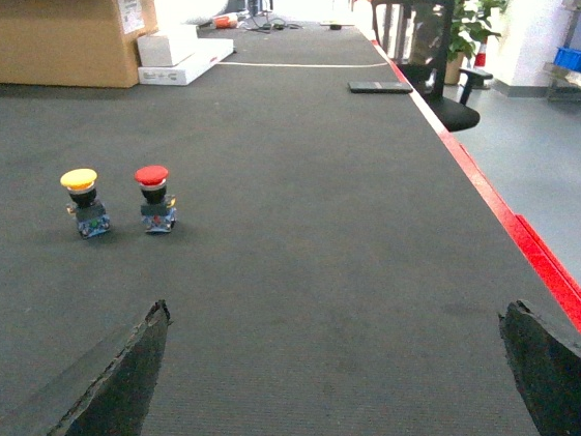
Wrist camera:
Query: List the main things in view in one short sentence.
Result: A dark table with a red edge holds two small capped containers, with boxes, a chair and a plant farther back.
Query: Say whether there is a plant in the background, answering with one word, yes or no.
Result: Yes
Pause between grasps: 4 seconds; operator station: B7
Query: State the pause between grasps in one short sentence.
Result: The pause between grasps is 4 seconds.
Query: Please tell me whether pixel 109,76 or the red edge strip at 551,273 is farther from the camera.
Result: pixel 109,76
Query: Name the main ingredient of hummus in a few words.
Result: Chickpeas
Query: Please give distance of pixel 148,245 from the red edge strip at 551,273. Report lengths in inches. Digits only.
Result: 18.3
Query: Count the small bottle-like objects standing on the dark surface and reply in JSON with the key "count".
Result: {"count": 2}
